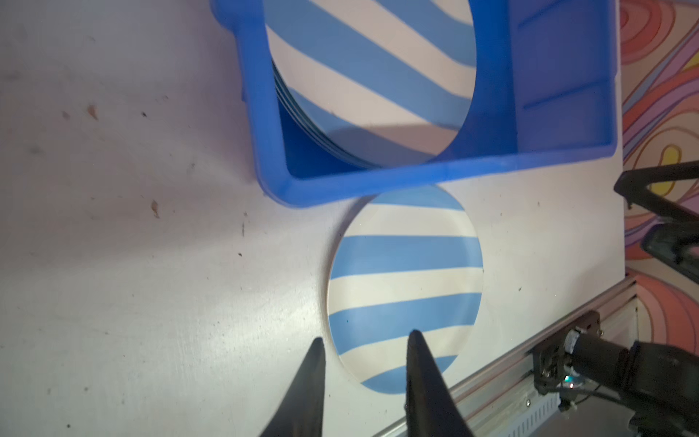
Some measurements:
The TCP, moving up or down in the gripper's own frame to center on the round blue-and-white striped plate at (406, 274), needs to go 0.082 m down.
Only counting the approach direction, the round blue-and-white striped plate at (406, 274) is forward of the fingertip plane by 0.144 m.
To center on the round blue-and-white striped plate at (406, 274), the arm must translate right.
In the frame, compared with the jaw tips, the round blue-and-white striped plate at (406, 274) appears higher.
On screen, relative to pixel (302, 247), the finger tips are lower.
